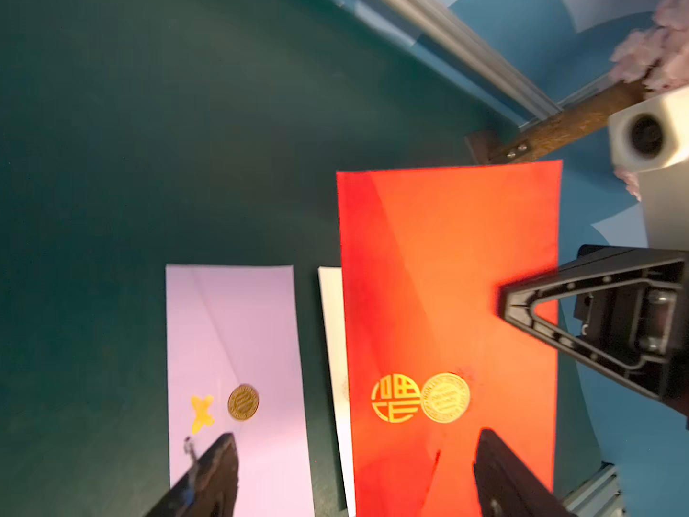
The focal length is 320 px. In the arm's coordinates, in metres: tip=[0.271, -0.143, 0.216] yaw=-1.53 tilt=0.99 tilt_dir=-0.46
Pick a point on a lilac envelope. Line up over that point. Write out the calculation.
Lilac envelope: pixel (233, 340)
Spot straight below the gripper: (200, 405)
Offset right in the image ≈ 0.019 m
Offset up in the image ≈ 0.046 m
Image right, in the arm's axes = (cos(yaw), sin(yaw)) = (cos(-1.53), sin(-1.53)) = (0.041, -0.999)
Image up, in the arm's axes = (-sin(yaw), cos(yaw)) = (0.999, 0.041)
Move = offset right · image right + offset up · image up = 0.019 · (0.041, -0.999) + 0.046 · (0.999, 0.041) = (0.047, -0.017) m
Target = tip + move = (0.271, -0.143) + (0.047, -0.017) = (0.318, -0.160) m
Distance to move = √(0.047² + (-0.017)²) = 0.050 m
Lined up already (within 0.02 m)? 0.050 ≥ 0.02, so no
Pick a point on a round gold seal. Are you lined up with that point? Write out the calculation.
Round gold seal: pixel (444, 392)
Spot straight below the gripper: (200, 405)
Offset right in the image ≈ 0.068 m
Offset up in the image ≈ 0.010 m
Image right, in the arm's axes = (cos(yaw), sin(yaw)) = (cos(-1.53), sin(-1.53)) = (0.041, -0.999)
Image up, in the arm's axes = (-sin(yaw), cos(yaw)) = (0.999, 0.041)
Move = offset right · image right + offset up · image up = 0.068 · (0.041, -0.999) + 0.010 · (0.999, 0.041) = (0.013, -0.068) m
Target = tip + move = (0.271, -0.143) + (0.013, -0.068) = (0.284, -0.211) m
Distance to move = √(0.013² + (-0.068)²) = 0.069 m
Lined up (within 0.02 m)? 0.069 ≥ 0.02, so no
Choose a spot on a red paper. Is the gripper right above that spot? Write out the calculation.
Red paper: pixel (444, 234)
Spot straight below the gripper: (200, 405)
Offset right in the image ≈ 0.049 m
Offset up in the image ≈ 0.073 m
Image right, in the arm's axes = (cos(yaw), sin(yaw)) = (cos(-1.53), sin(-1.53)) = (0.041, -0.999)
Image up, in the arm's axes = (-sin(yaw), cos(yaw)) = (0.999, 0.041)
Move = offset right · image right + offset up · image up = 0.049 · (0.041, -0.999) + 0.073 · (0.999, 0.041) = (0.075, -0.046) m
Target = tip + move = (0.271, -0.143) + (0.075, -0.046) = (0.346, -0.189) m
Distance to move = √(0.075² + (-0.046)²) = 0.088 m
Lined up (within 0.02 m)? 0.088 ≥ 0.02, so no
